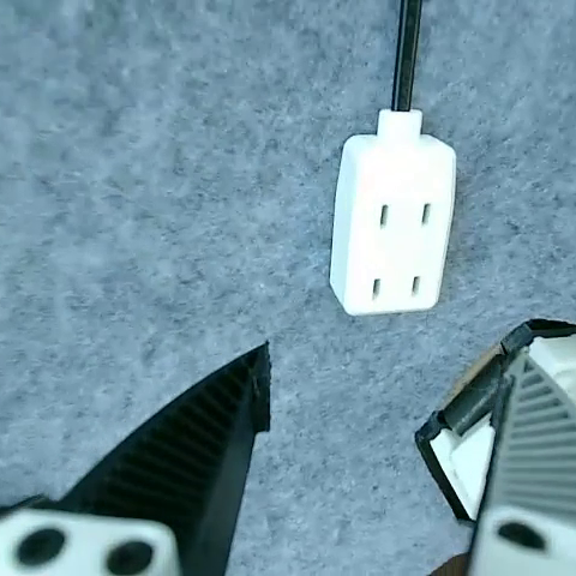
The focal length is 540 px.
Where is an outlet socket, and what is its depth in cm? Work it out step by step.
Position in the image: (393, 223)
Edge pixels: (385, 312), (402, 112)
Size in pixels = sqrt((402 - 385)**2 + (312 - 112)**2) = 201 px
Real size ~ 5.6 cm
Distance = focal length * real size / size in pixels = 540 * 5.6 / 201 = 15.0 cm
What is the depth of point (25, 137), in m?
0.136
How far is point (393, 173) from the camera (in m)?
0.140
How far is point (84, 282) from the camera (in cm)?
16.1
